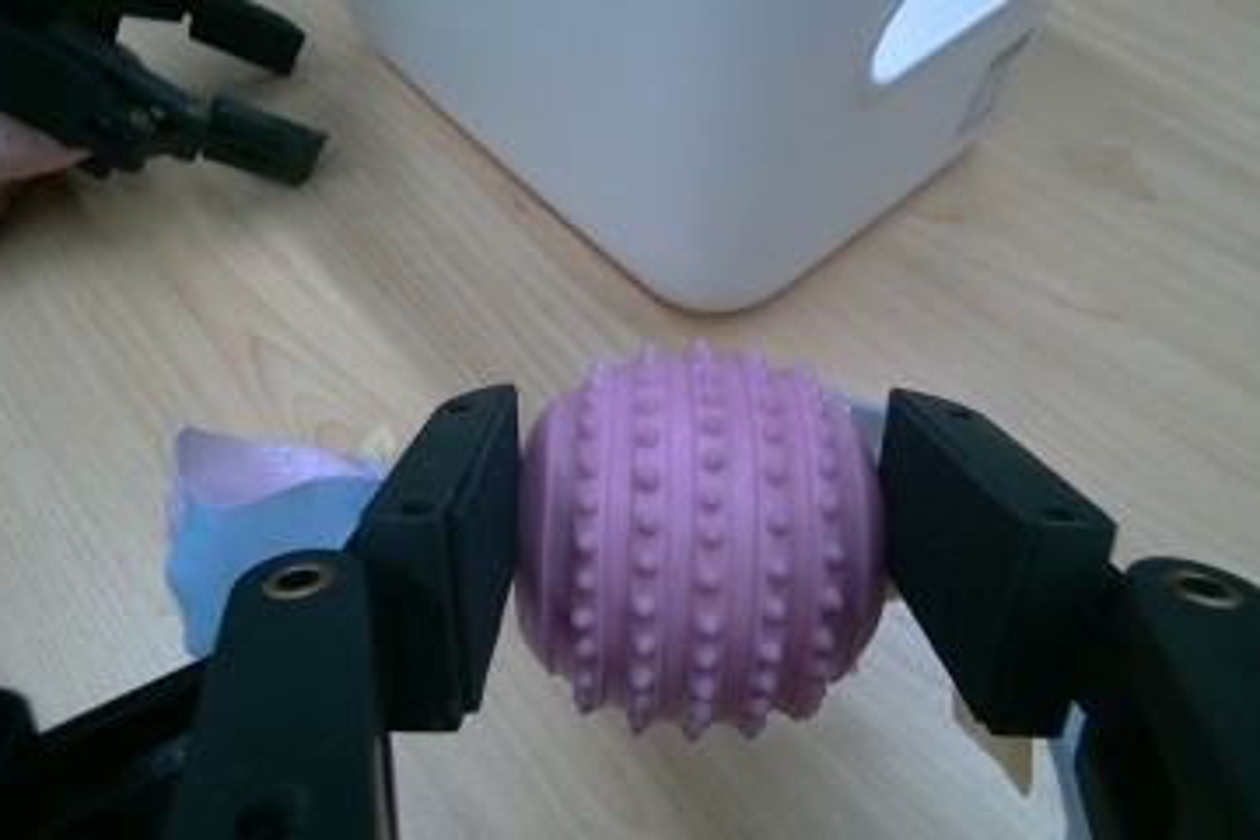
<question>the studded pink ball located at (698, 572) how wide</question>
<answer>4.5 cm.</answer>
